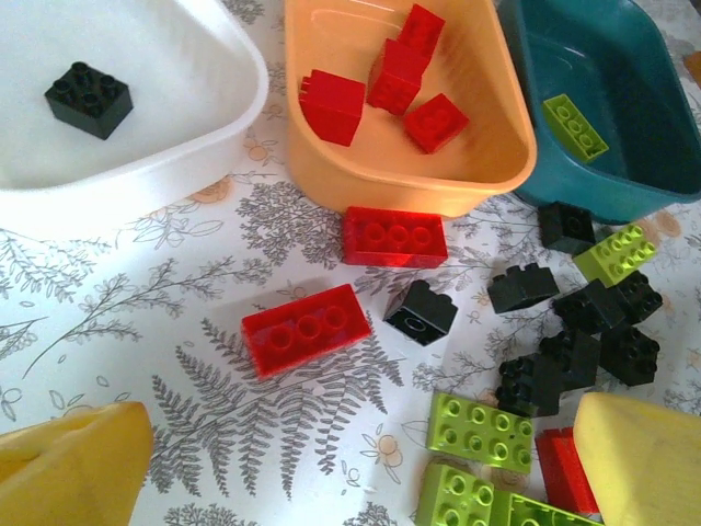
Estimate the left/right move needed to align the gripper with the orange tub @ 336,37. Left 1.8 cm
In the picture from the camera on the wrist, what's the up/down difference between the lime brick @ 565,119 and the gripper's direction line? Up 2.3 cm
Sideways and up-down adjustment to point the claw at the lime-green brick @ 471,430? Right 6.5 cm, down 12.1 cm
